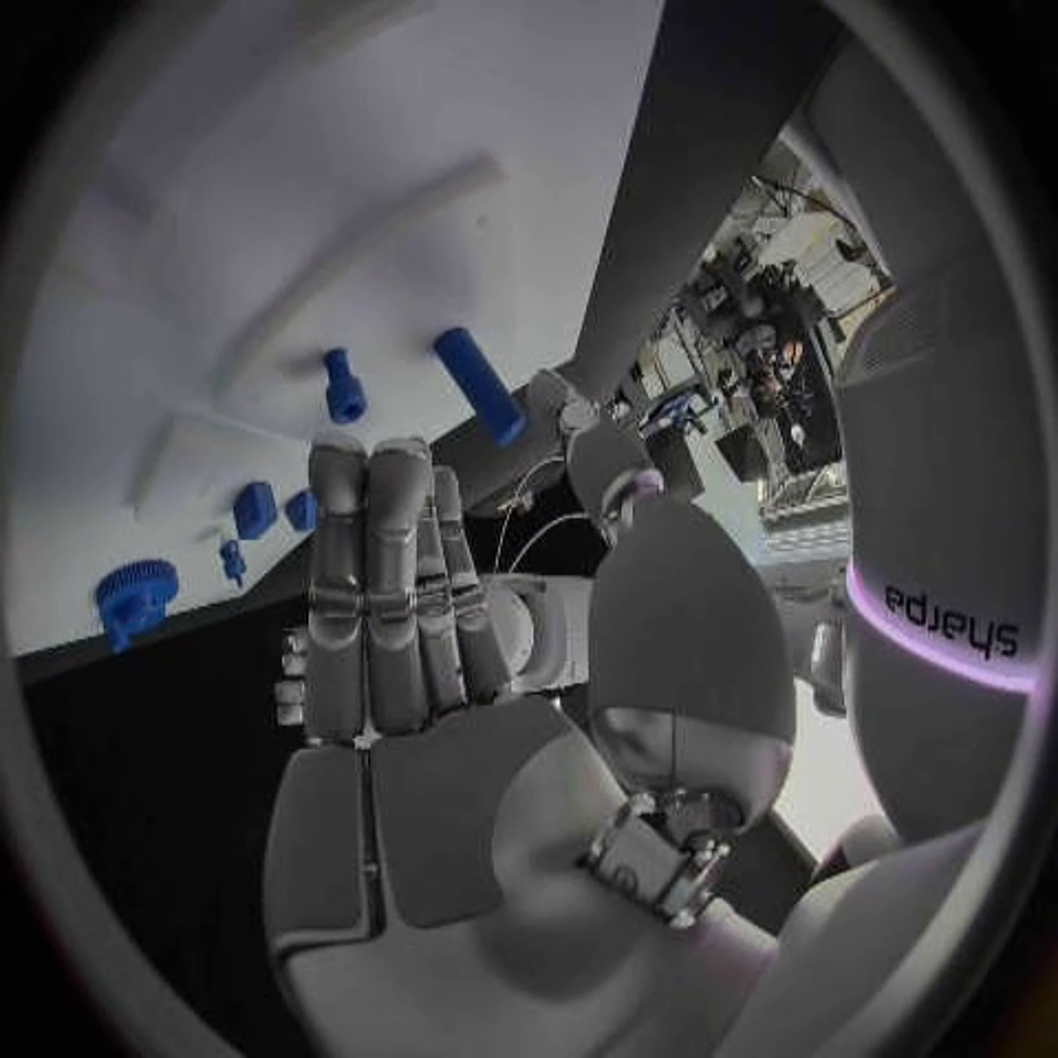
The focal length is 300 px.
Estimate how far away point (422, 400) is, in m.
0.160
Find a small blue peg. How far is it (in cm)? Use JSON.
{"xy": [342, 386], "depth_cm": 8.4}
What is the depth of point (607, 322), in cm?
20.4
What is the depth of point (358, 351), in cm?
9.6
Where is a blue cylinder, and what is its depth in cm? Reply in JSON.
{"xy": [477, 382], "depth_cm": 11.3}
